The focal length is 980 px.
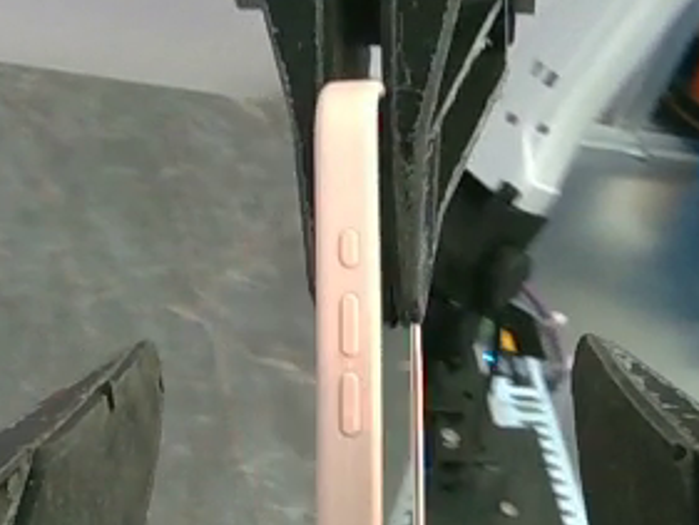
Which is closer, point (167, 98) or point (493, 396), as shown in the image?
point (493, 396)

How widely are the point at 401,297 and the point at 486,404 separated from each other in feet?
1.398

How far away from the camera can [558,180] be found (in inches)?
21.22

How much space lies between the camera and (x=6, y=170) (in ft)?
2.202

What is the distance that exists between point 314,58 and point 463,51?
0.039 meters

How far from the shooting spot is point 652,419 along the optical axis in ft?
0.349

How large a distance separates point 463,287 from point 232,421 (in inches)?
6.11

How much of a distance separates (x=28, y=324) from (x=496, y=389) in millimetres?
296

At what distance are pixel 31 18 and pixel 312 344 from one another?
0.365 m

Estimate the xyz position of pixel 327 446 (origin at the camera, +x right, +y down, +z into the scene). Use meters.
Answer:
(-0.004, 0.032, 0.172)

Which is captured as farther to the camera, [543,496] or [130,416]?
[543,496]

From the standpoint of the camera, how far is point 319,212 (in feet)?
0.600

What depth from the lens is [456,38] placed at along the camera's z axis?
0.223 metres

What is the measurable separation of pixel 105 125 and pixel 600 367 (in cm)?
65.3

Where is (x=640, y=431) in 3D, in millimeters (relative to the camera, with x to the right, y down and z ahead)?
(32, 19, 108)

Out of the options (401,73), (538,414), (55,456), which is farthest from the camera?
(538,414)

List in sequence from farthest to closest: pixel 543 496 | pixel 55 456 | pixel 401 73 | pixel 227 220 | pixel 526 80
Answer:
pixel 227 220
pixel 543 496
pixel 526 80
pixel 401 73
pixel 55 456

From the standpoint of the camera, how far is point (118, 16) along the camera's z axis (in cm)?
78.1

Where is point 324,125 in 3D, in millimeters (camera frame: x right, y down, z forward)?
(-5, -26, 186)

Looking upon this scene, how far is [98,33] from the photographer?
2.590 feet

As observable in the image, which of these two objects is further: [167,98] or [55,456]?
[167,98]

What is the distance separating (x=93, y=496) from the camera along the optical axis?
0.113 meters

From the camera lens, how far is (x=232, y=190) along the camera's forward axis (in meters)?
0.718
